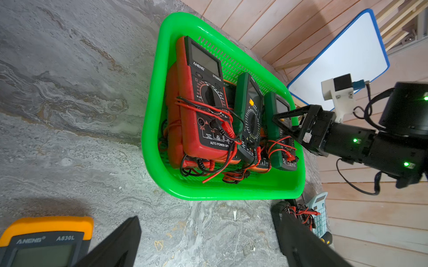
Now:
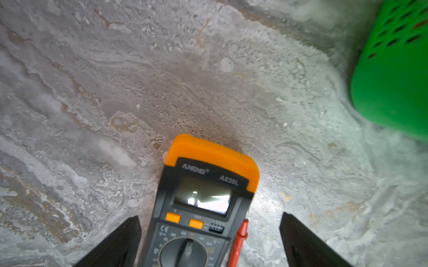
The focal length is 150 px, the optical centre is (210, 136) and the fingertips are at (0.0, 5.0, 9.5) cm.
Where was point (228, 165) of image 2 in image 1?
[62, 228]
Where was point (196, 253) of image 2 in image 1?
out of view
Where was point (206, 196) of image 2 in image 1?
[44, 258]
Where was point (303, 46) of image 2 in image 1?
[121, 144]
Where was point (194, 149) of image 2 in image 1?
[28, 226]
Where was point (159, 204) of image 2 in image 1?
out of view
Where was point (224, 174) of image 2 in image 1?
[60, 235]
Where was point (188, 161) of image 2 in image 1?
[23, 236]
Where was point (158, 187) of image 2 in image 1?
out of view
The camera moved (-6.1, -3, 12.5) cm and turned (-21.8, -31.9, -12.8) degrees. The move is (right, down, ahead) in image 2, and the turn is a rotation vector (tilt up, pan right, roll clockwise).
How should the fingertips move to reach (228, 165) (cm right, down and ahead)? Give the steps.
Match in image 1: (62, 228)
Lens distortion: small
Without the rotation = (62, 228) rotated by (21.8, 31.9, 12.8) degrees = (177, 132)
Shift in x = 177 - 228 = -51 px
Pixels from centre = 177 - 210 = -33 px
Depth = (focal length * move right - pixels from centre * move ahead) / shift = (150 * (-6.1) - (-33) * 12.5) / (-51) = (-915 - (-412.5)) / (-51) = -502.5 / (-51) = 9.9 cm
Right of the camera = (x - centre x) * depth / focal length = (228 - 210) * 9.9 / 150 = 1.2 cm
Down from the camera = (y - centre y) * depth / focal length = (165 - 136) * 9.9 / 150 = 1.9 cm
Offset = (right, down, depth) - fingertips = (1.2, 1.9, 9.9) - (0.0, 5.0, 9.5) = (1.2, -3.1, 0.4) cm
Between the fingers? no
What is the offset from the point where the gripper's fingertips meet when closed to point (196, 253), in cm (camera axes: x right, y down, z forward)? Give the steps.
Match in image 1: out of view, so can't triangulate
Depth ~ 10.9 cm
Right of the camera ~ -1.0 cm
Down from the camera ~ 8.0 cm
Offset = (right, down, depth) - fingertips = (-1.0, 8.0, 10.9) - (0.0, 5.0, 9.5) = (-1.0, 3.0, 1.4) cm
Between the fingers? no
